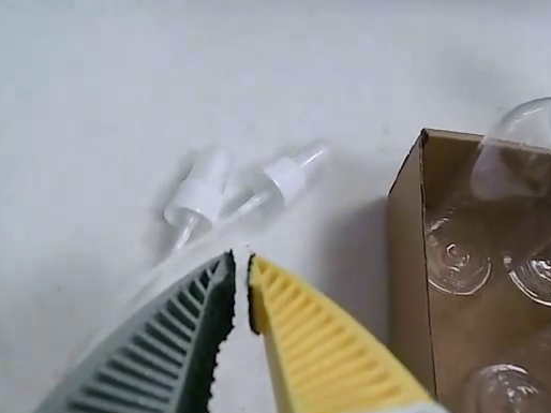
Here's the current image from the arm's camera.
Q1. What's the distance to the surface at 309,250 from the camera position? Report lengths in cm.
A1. Somewhere near 23.5cm.

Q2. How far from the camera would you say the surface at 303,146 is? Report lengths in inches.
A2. The depth is 10.6in.

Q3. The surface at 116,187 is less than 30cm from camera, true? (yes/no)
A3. yes

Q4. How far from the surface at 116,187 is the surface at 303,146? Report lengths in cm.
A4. ~10.2cm

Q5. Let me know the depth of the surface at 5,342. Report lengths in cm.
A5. 19.6cm.

